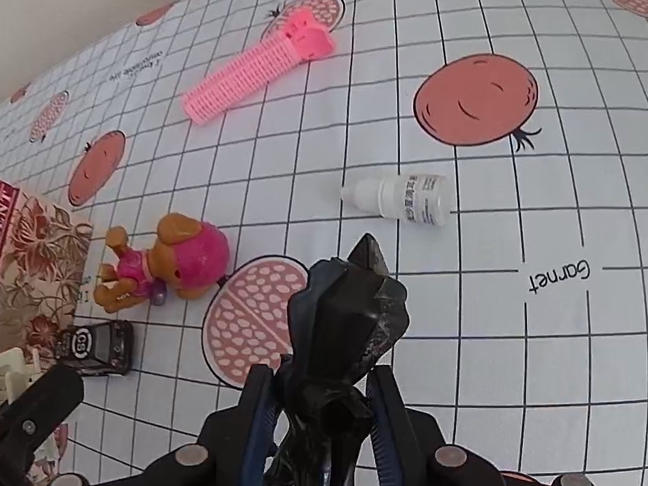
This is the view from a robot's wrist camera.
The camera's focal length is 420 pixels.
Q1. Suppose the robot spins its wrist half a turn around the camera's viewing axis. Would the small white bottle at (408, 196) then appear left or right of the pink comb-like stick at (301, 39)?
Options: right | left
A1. left

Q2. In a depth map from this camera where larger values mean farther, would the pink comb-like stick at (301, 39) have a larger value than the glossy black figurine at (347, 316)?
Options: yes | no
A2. yes

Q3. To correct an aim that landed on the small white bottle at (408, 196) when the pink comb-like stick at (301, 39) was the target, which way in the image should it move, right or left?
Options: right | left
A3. left

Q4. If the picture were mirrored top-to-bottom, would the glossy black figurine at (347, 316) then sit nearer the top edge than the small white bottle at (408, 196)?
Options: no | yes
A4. yes

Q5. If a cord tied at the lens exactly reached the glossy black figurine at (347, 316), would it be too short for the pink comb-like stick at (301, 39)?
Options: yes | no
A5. yes

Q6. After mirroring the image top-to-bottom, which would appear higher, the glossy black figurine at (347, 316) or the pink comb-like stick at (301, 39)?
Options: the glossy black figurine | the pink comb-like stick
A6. the glossy black figurine

